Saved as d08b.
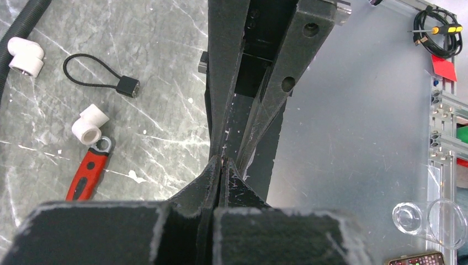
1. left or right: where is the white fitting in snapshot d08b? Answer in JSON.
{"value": "left"}
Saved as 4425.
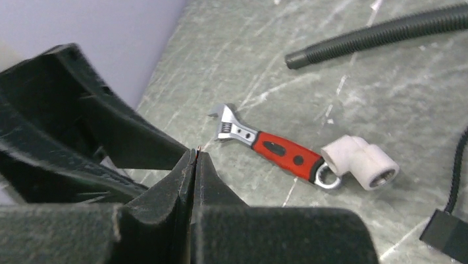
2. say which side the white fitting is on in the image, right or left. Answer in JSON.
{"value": "right"}
